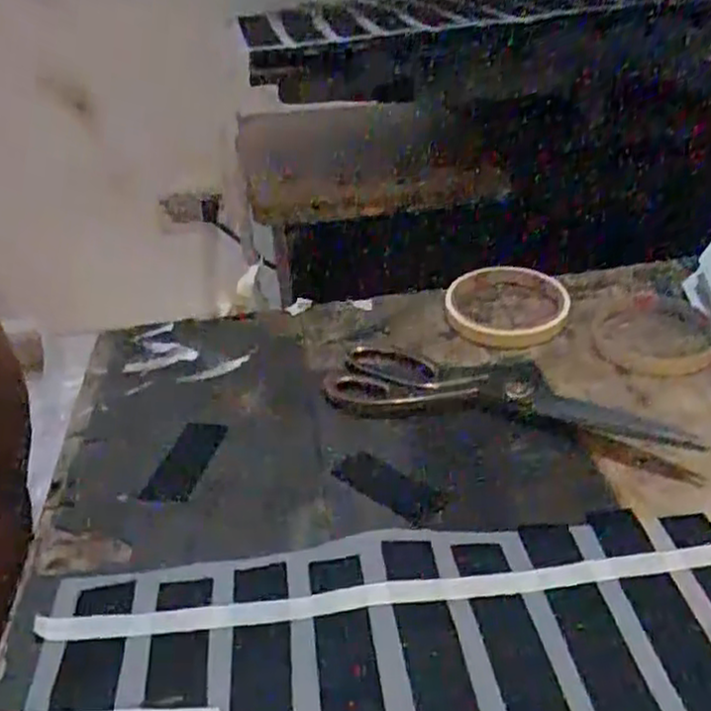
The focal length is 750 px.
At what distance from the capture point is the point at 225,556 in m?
0.374

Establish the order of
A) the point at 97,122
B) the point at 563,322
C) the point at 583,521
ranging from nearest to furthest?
the point at 583,521 < the point at 563,322 < the point at 97,122

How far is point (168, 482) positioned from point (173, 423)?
52 millimetres

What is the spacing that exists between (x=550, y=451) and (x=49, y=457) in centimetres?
85.4

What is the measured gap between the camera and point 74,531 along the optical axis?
0.385 metres

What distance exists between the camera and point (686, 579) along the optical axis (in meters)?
0.354

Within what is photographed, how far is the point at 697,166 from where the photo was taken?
1.781 feet

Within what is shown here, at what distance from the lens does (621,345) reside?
509 mm

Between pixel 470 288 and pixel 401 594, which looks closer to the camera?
pixel 401 594

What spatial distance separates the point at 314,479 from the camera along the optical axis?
420mm

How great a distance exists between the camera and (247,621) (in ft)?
1.119

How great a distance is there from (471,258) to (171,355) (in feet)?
0.783

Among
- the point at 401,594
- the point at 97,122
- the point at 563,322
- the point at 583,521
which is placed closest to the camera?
the point at 401,594

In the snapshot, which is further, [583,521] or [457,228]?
[457,228]

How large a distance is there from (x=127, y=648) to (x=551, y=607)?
7.57 inches

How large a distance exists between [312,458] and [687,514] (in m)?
0.204

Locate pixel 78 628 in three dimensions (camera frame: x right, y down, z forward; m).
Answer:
(-0.123, 0.122, 0.334)

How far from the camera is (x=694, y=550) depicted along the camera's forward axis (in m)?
0.369

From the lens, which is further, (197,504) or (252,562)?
(197,504)

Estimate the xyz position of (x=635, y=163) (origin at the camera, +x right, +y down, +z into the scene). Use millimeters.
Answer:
(196, -134, 525)

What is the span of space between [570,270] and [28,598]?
0.450m

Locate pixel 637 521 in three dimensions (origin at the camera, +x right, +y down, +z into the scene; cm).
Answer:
(14.6, 8.6, 38.8)

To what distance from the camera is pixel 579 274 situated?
595 millimetres
